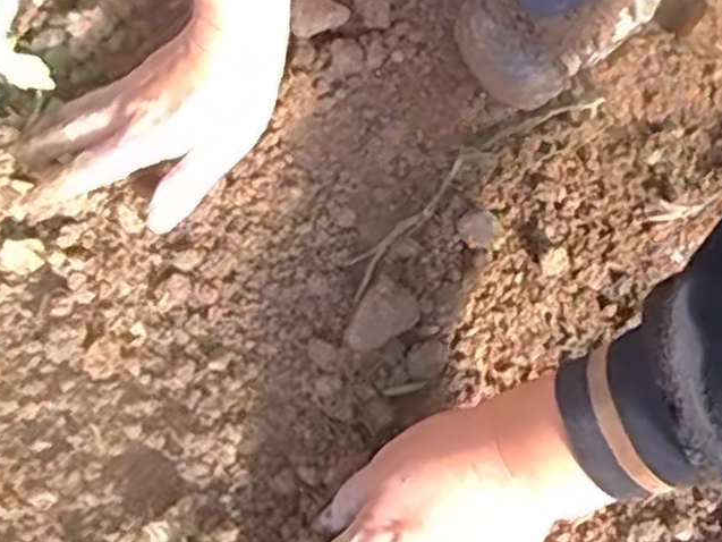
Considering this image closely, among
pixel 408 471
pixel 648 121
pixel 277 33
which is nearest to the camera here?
pixel 408 471

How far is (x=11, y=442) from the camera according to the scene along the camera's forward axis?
47.3cm

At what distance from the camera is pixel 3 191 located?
49.0cm

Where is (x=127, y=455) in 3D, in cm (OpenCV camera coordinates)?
(-12.6, 10.0, 46.5)

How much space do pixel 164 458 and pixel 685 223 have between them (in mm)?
314

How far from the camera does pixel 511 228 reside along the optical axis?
45.7 cm

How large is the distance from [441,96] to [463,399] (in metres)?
0.173

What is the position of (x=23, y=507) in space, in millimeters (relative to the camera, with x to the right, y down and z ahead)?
(-178, 125, 460)

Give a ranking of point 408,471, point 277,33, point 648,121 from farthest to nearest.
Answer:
point 648,121 → point 277,33 → point 408,471

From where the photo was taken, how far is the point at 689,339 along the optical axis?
27.1cm

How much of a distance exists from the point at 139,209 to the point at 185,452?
138 millimetres

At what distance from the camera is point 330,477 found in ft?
1.436

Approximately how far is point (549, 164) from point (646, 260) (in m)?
0.077

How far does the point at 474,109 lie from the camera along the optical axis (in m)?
0.457

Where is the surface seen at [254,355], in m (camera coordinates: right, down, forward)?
(-0.059, 0.047, 0.471)

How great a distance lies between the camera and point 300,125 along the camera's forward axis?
48.8 cm

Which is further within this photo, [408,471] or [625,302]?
[625,302]

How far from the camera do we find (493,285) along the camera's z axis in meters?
0.454

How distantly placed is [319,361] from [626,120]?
222 millimetres

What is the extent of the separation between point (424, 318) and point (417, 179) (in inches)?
3.28

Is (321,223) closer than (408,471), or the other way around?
(408,471)

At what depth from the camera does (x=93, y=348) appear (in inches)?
18.45

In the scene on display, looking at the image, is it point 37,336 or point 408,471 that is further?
point 37,336
